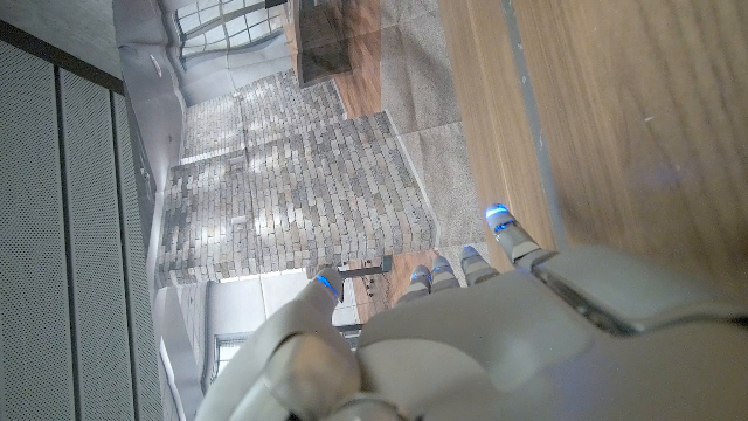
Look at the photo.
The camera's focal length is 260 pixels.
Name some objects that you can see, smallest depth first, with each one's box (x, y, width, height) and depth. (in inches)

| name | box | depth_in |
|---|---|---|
| window | [210, 324, 152, 58] | 24.8 |
| window | [175, 0, 108, 61] | 25.9 |
| dark rectangular panel | [61, 70, 73, 350] | 45.0 |
| dark rectangular panel | [113, 95, 51, 326] | 49.9 |

